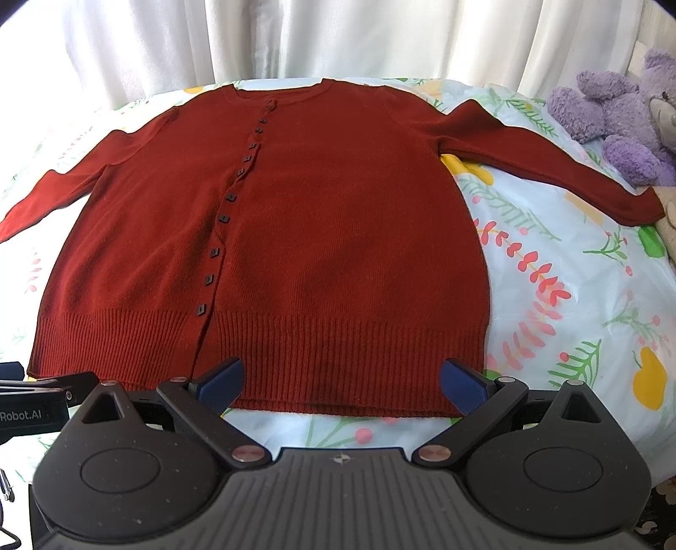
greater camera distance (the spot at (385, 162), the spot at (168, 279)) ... The spot at (385, 162).
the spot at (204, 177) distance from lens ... 32 cm.
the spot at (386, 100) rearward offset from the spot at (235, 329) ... 18 cm.
